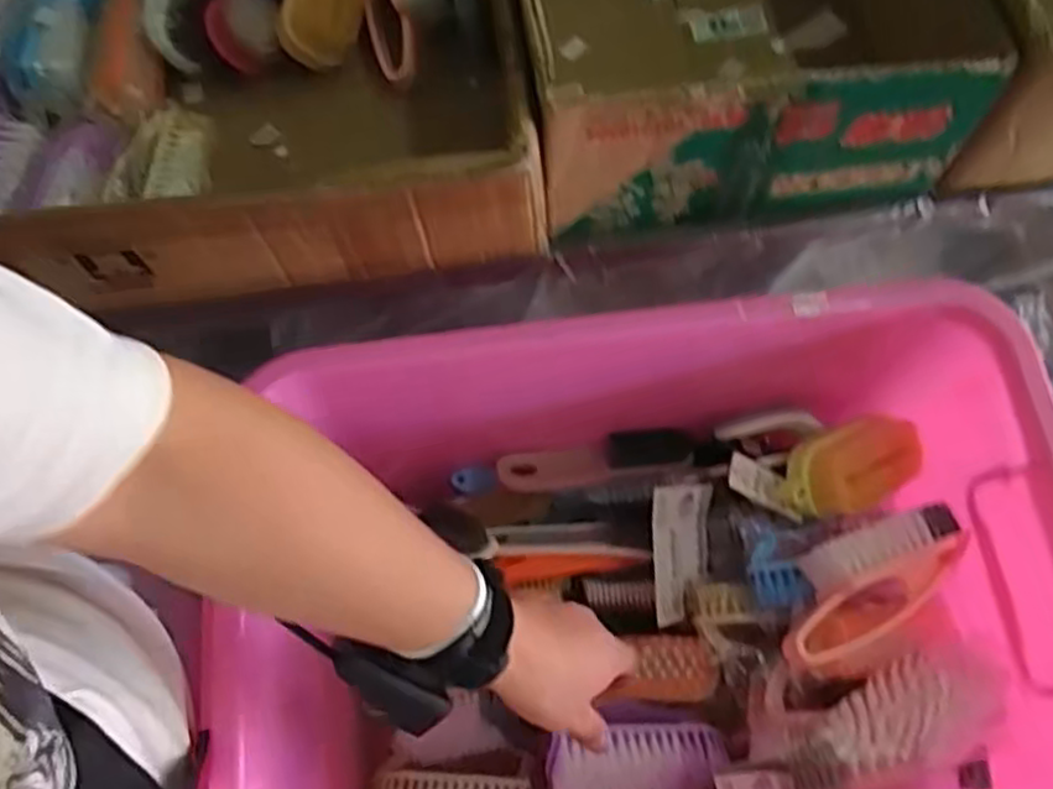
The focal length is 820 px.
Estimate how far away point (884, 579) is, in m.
0.539
